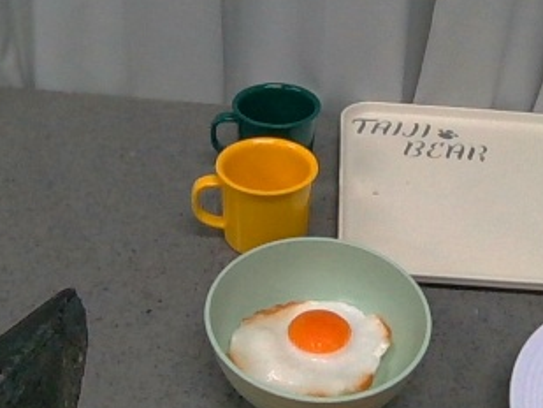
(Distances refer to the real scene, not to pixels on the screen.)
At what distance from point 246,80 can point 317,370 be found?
40.8cm

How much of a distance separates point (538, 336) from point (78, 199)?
1.269 feet

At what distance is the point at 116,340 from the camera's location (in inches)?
18.59

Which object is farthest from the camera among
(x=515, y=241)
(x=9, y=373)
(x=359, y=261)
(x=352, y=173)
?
(x=352, y=173)

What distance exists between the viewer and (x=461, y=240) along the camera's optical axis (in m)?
0.569

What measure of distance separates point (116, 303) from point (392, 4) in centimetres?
38.5

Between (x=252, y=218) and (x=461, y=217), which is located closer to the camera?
(x=252, y=218)

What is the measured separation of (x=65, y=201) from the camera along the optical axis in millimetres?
608

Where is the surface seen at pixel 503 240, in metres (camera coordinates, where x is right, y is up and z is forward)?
(0.191, -0.030, 0.570)

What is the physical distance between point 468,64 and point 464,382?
1.194 feet

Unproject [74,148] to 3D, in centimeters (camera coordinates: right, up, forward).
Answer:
(-18.8, 5.3, 68.0)

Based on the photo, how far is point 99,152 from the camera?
67.5 cm

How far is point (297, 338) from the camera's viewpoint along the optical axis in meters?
0.439

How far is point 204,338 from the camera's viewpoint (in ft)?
1.559

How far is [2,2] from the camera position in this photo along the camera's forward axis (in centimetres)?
73.8

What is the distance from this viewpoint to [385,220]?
1.934ft

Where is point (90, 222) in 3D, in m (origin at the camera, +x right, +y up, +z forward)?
(-0.148, -0.015, 0.584)

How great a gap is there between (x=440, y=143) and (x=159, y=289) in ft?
1.091

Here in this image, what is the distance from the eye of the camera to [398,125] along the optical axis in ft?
2.370

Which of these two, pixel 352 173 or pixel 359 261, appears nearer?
pixel 359 261

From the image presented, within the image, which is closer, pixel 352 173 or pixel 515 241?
pixel 515 241

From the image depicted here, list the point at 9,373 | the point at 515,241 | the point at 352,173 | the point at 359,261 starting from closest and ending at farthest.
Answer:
the point at 9,373, the point at 359,261, the point at 515,241, the point at 352,173

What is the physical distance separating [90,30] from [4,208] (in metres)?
0.228
